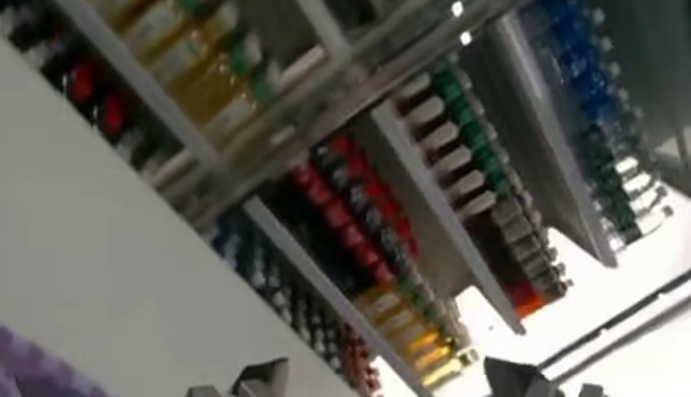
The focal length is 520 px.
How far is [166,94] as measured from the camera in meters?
1.051

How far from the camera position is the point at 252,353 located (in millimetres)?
555

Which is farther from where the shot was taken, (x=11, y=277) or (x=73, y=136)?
(x=73, y=136)

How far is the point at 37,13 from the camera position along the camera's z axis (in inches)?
43.94

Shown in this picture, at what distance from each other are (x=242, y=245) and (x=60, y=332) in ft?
3.365

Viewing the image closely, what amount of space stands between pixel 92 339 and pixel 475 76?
1.363 meters

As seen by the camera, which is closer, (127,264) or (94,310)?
(94,310)

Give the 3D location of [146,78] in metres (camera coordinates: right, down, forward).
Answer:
(-0.378, -0.226, 1.022)

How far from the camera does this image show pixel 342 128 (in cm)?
103.8

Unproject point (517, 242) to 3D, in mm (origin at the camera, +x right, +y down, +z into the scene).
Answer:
(475, 123, 1420)

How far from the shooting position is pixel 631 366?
2335 mm

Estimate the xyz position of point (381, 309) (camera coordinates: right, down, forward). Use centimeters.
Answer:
(9.8, 29.8, 138.4)

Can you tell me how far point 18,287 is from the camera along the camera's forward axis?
0.330 metres

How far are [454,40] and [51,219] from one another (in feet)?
2.626

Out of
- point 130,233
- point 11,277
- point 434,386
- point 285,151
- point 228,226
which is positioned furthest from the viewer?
point 434,386

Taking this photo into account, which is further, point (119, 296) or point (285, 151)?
point (285, 151)

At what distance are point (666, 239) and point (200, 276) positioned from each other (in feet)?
6.475

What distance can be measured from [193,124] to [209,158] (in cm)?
7.6

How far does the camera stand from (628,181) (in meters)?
1.483

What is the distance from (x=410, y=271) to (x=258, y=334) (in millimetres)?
829

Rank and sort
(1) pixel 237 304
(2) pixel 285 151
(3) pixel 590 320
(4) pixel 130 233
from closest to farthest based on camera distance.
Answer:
(4) pixel 130 233, (1) pixel 237 304, (2) pixel 285 151, (3) pixel 590 320

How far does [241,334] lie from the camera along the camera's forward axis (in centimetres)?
55.8

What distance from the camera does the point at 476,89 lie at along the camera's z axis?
1545 millimetres
